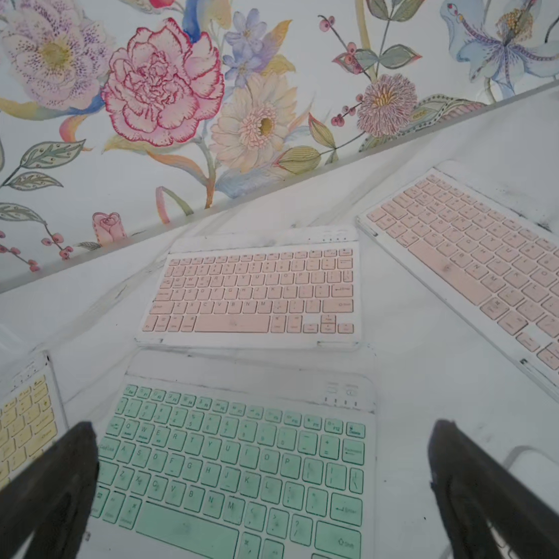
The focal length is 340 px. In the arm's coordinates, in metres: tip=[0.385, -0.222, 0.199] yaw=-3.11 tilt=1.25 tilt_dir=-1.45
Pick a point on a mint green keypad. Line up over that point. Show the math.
Mint green keypad: pixel (235, 468)
Where the gripper would land: (339, 533)
Gap right in the image ≈ -0.075 m
Gap up in the image ≈ 0.040 m
Image right, in the arm's axes = (cos(yaw), sin(yaw)) = (cos(-3.11), sin(-3.11)) = (-1.000, -0.032)
Image up, in the arm's axes = (-sin(yaw), cos(yaw)) = (0.032, -1.000)
Move = gap right × image right + gap up × image up = -0.075 × (-1.000, -0.032) + 0.040 × (0.032, -1.000) = (0.076, -0.038) m
Goal = tip + move = (0.385, -0.222) + (0.076, -0.038) = (0.461, -0.260) m
Distance to move = √(0.076² + (-0.038)²) = 0.085 m
Lined up already (within 0.02 m)? 0.085 ≥ 0.02, so no
